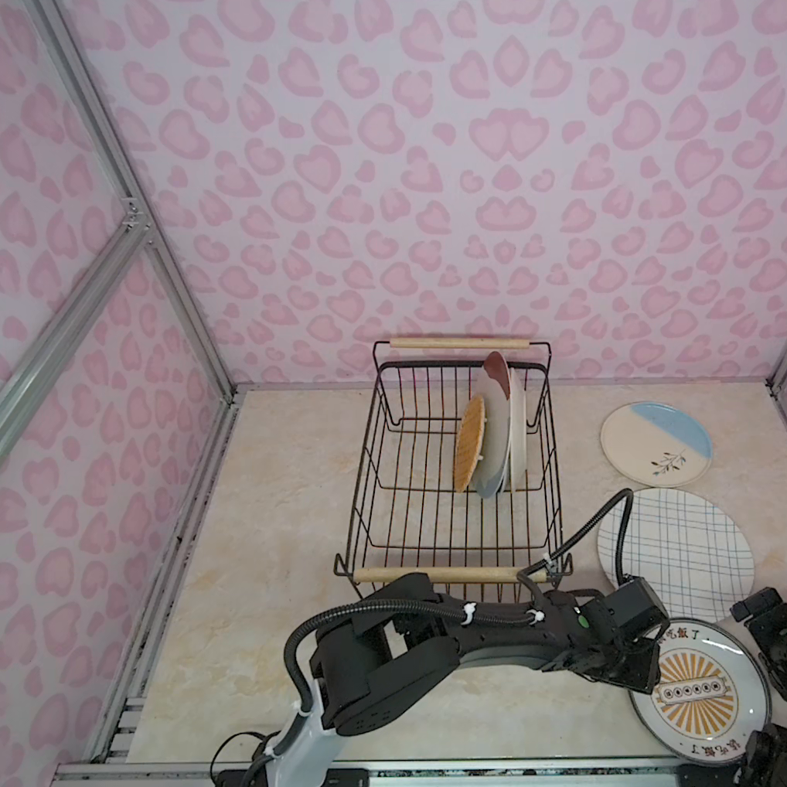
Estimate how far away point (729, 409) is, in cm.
119.4
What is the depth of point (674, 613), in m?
0.904
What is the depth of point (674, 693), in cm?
83.1
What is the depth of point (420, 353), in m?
1.198
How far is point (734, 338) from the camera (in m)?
1.185
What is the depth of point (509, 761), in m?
0.779
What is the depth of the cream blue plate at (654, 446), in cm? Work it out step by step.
Real size ≈ 21.1 cm
Edge pixels: (602, 425), (706, 467)
Apparent size = √((706 - 602)² + (467 - 425)²) = 112 px
Focal length ≈ 580 px
Distance = focal length · real size / apparent size = 580 · 21.1 / 112 = 109.3 cm
